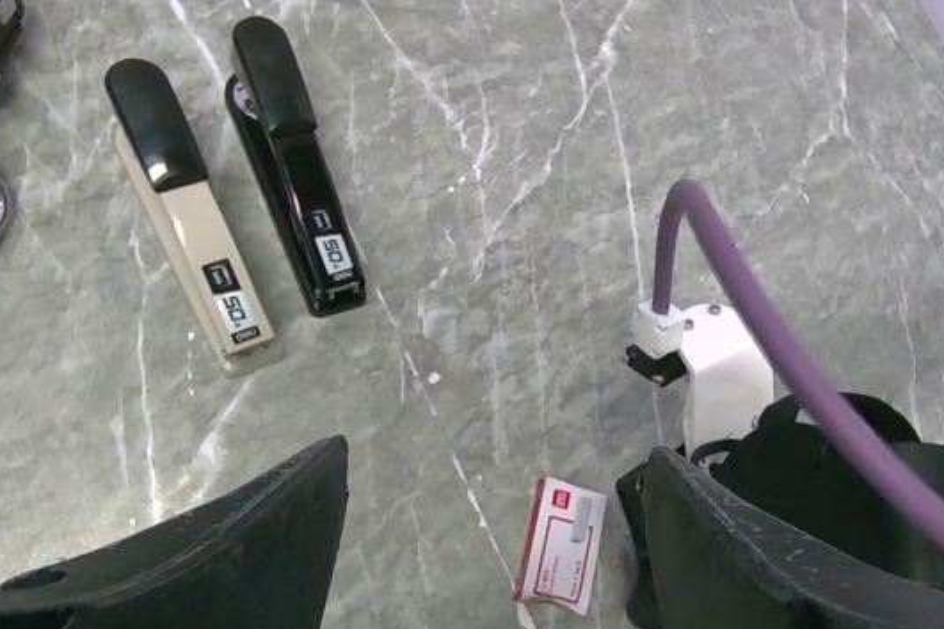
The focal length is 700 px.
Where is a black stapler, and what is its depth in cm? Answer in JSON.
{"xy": [265, 95], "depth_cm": 34.5}
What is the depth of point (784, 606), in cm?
7.0
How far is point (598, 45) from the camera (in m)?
0.501
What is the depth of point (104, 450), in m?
0.329
